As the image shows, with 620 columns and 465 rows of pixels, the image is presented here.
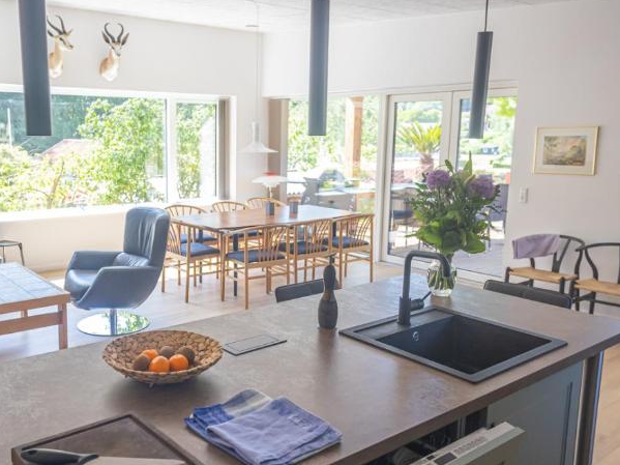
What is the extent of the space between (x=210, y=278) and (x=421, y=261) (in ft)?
7.31

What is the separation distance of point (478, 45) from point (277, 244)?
3025 mm

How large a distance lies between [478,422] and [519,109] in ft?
14.7

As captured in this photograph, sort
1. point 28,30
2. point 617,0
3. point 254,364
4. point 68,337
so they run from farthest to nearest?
point 617,0 → point 68,337 → point 254,364 → point 28,30

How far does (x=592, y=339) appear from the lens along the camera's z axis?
91.4 inches

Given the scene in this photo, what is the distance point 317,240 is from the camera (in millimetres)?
5968

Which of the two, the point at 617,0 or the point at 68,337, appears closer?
the point at 68,337

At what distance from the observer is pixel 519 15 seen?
5736 millimetres

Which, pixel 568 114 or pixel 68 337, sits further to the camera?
pixel 568 114

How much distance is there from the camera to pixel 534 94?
5.69 metres

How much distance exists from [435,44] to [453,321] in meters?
4.47

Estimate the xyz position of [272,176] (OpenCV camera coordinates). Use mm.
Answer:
(-425, -618, 6704)

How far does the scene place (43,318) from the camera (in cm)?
376

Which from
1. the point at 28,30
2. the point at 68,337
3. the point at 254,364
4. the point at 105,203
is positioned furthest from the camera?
the point at 105,203

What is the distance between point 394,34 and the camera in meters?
6.60

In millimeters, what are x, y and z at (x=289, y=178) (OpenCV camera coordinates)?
(-287, -703, 7954)

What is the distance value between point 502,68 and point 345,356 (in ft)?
15.1

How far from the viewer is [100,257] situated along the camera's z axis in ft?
15.2

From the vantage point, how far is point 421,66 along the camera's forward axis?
21.1 feet

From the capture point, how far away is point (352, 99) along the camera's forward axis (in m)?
7.23

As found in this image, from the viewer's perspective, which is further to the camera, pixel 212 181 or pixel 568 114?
pixel 212 181

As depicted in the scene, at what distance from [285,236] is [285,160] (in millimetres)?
2749

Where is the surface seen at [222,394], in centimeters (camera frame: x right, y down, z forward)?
(-25, 45, 168)
